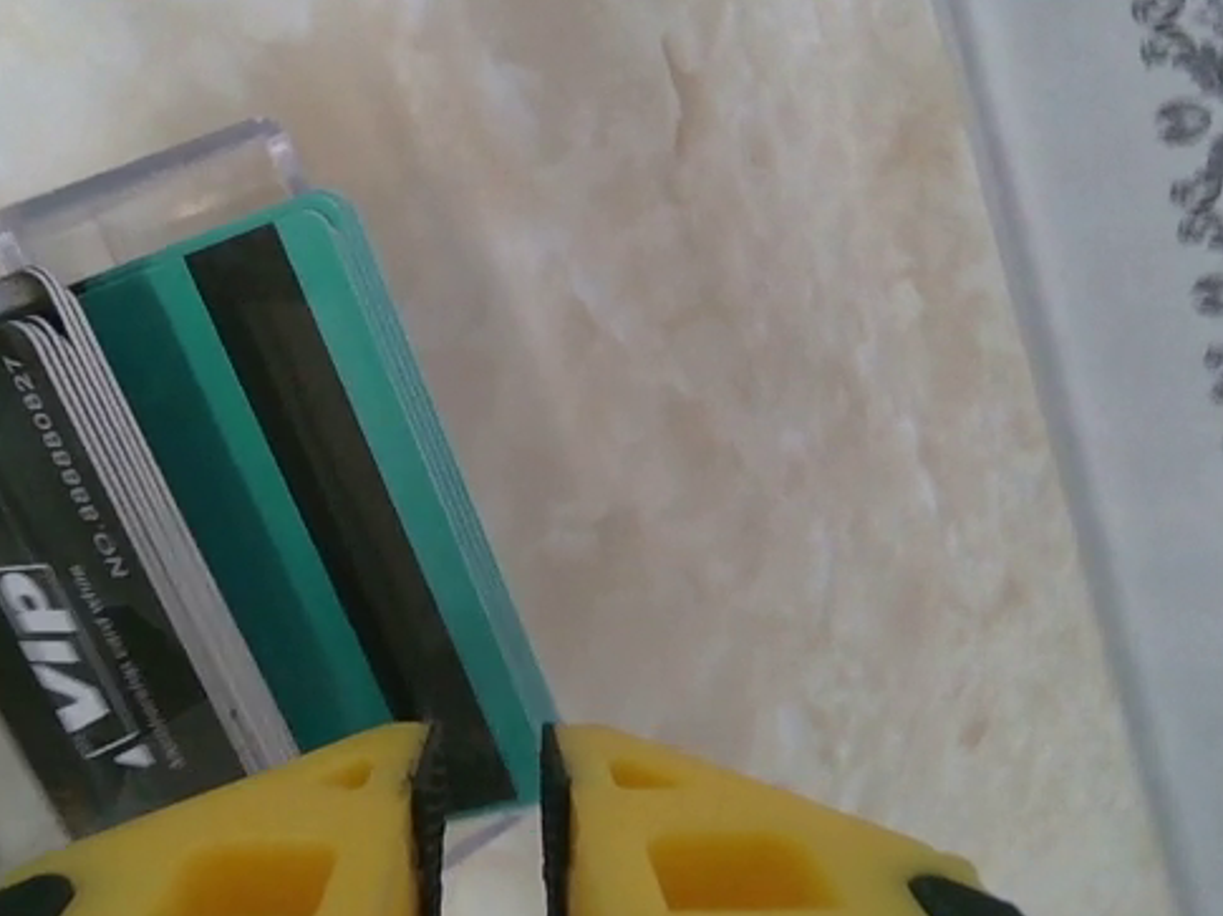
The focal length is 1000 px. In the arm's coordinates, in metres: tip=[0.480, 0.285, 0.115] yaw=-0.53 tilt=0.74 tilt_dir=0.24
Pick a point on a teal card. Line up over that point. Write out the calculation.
Teal card: pixel (268, 513)
Where the gripper would land: (299, 673)
Error right in the picture ≈ -0.005 m
Error up in the picture ≈ 0.021 m
Picture right, in the arm's axes = (cos(yaw), sin(yaw)) = (cos(-0.53), sin(-0.53)) = (0.863, -0.506)
Picture up, in the arm's axes = (-sin(yaw), cos(yaw)) = (0.506, 0.863)
Move = error right × picture right + error up × picture up = -0.005 × (0.863, -0.506) + 0.021 × (0.506, 0.863) = (0.006, 0.021) m
Goal = tip + move = (0.480, 0.285) + (0.006, 0.021) = (0.486, 0.306) m
Distance to move = √(0.006² + 0.021²) = 0.022 m
Lined up before moving (within 0.02 m)? 0.022 ≥ 0.02, so no
